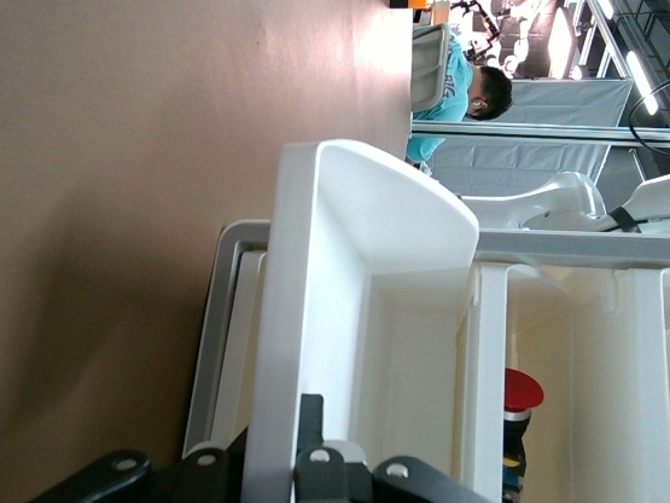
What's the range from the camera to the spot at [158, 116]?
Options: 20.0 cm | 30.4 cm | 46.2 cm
20.0 cm
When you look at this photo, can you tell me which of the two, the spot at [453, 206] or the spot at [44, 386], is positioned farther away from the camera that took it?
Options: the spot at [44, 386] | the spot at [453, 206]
the spot at [453, 206]
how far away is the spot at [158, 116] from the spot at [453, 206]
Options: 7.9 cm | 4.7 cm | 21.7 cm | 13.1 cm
13.1 cm
